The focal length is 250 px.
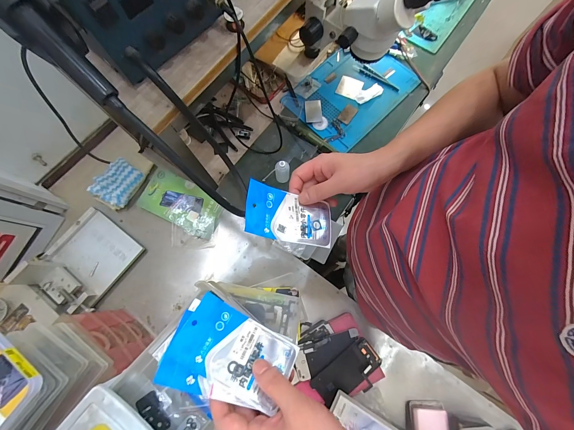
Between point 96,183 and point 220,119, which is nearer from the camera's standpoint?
point 96,183

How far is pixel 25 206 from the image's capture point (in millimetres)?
1174

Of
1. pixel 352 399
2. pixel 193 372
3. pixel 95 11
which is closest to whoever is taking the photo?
pixel 193 372

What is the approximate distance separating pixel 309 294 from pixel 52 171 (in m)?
1.57

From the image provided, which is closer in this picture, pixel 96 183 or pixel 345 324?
pixel 345 324

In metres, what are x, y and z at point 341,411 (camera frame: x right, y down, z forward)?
(0.099, 0.355, 0.453)

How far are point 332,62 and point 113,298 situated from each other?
2.737 feet

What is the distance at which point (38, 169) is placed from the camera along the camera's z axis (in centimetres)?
129.1

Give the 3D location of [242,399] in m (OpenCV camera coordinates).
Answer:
(-0.044, 0.182, 0.248)

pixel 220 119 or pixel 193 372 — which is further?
pixel 220 119

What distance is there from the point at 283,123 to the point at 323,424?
2.083ft

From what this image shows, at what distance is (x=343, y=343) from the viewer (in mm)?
508

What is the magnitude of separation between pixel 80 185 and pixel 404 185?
162.3 cm

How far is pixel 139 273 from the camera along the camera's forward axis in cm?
57.5

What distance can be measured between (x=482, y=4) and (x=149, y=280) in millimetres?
1224

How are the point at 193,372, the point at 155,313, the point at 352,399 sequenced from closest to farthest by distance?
1. the point at 193,372
2. the point at 352,399
3. the point at 155,313

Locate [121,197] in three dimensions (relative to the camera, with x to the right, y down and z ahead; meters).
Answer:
(-0.384, -0.040, 0.584)

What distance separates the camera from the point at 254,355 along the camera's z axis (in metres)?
0.27

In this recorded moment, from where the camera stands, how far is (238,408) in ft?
0.81

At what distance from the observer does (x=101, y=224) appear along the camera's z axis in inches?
22.68

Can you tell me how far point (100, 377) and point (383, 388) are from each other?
500 millimetres

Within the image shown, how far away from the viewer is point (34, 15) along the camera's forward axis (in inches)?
10.06

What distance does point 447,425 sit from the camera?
18.51 inches
